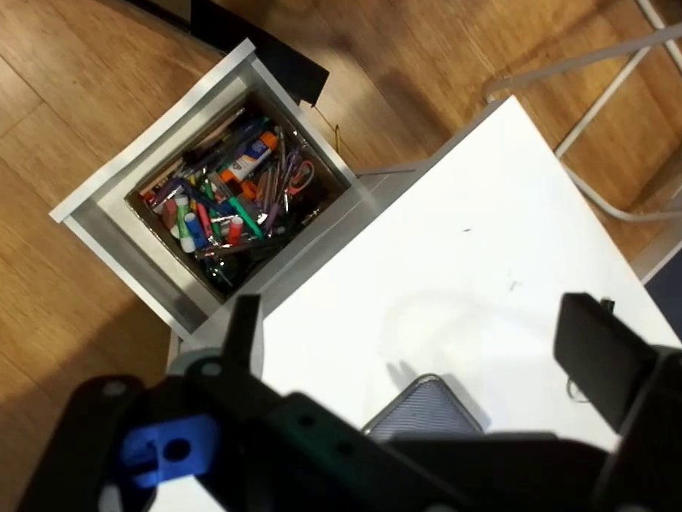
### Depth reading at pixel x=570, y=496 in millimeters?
85 millimetres

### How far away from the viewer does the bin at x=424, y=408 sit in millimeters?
497 millimetres

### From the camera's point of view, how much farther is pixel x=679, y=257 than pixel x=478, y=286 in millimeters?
874 millimetres

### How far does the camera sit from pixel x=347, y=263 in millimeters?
465 millimetres

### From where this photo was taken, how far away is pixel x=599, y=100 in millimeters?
1350 millimetres

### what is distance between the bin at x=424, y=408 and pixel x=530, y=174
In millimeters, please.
231 millimetres

